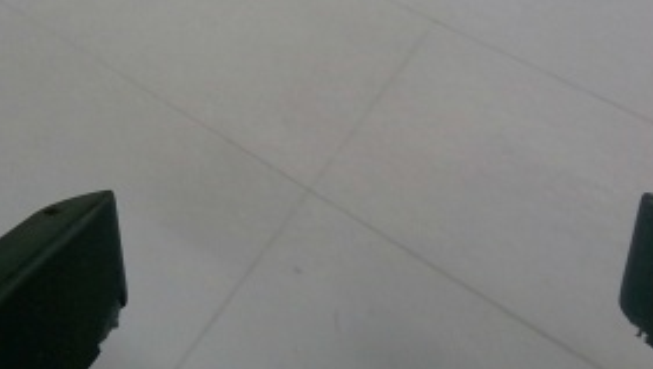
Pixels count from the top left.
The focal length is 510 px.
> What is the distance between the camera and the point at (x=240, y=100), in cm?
The point at (x=240, y=100) sits about 20.4 centimeters away.
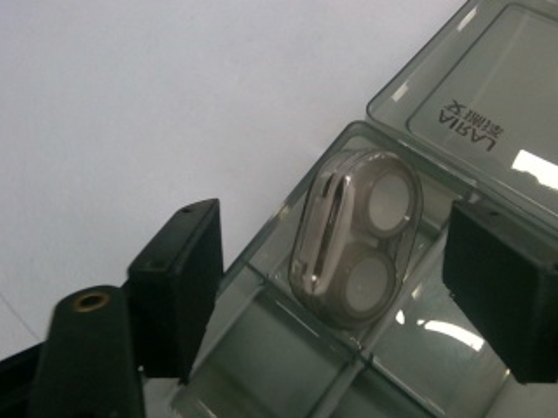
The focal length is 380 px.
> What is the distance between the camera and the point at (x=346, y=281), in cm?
The point at (x=346, y=281) sits about 12.6 centimeters away.
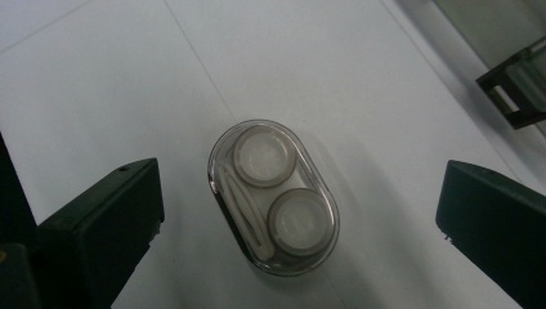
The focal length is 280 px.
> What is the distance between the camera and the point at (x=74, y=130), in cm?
The point at (x=74, y=130) sits about 14.1 centimeters away.
